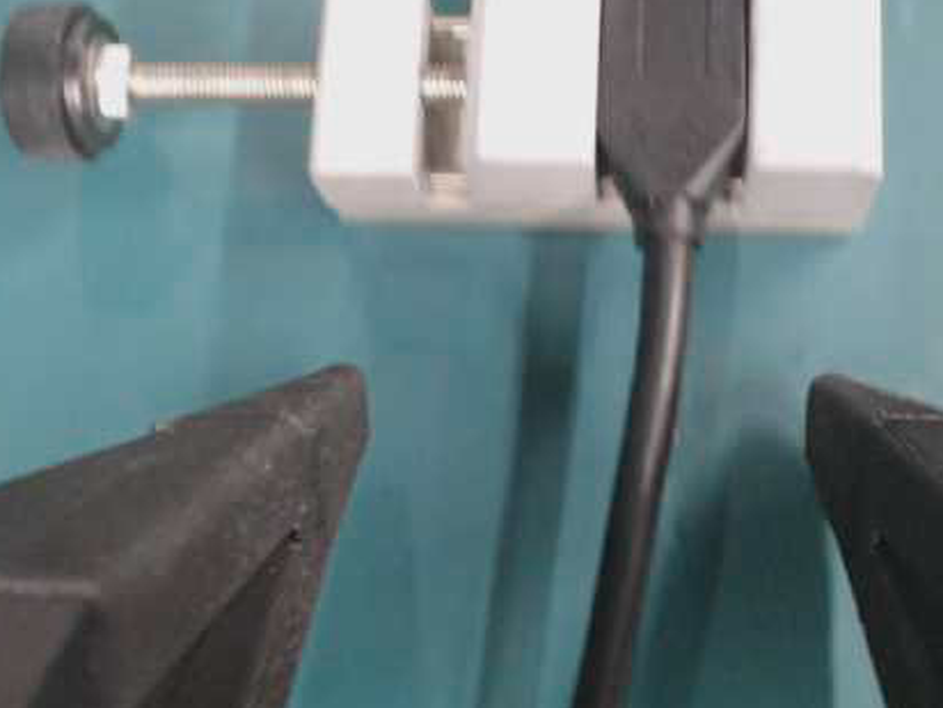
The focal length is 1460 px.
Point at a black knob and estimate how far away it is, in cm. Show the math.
Position in the image: (51, 42)
Edges: (56, 5), (60, 159)
Apparent size = √((60 − 56)² + (159 − 5)²) = 154 px
True size ≈ 1.8 cm
Distance = focal length × true size / apparent size = 1460 × 1.8 / 154 = 17.1 cm
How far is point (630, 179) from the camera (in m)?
0.16
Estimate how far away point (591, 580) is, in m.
0.17
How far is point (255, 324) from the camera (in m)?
0.18
